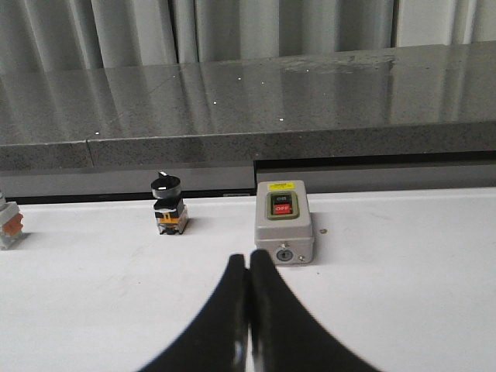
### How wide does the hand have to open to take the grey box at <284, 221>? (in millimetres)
~57 mm

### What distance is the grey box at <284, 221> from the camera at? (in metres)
~0.382 m

